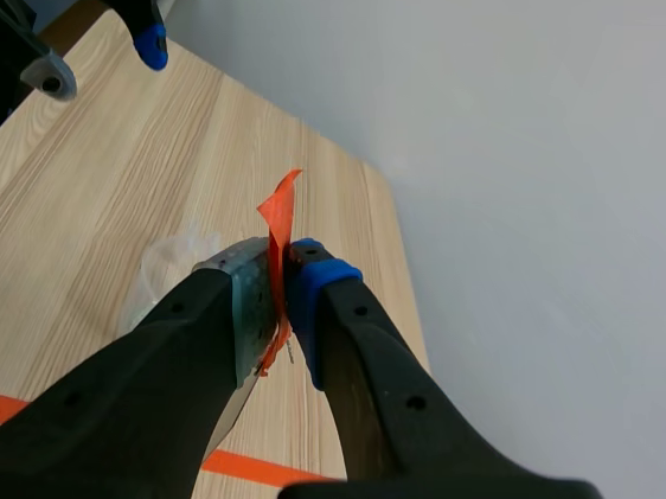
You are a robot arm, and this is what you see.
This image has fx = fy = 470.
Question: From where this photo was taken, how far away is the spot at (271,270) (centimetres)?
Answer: 12 centimetres

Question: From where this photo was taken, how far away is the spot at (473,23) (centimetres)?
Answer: 80 centimetres

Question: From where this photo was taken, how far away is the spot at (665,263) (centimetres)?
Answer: 81 centimetres

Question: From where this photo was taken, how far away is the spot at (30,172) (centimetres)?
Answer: 46 centimetres

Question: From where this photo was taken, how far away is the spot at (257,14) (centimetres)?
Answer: 98 centimetres

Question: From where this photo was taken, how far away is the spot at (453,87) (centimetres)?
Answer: 86 centimetres

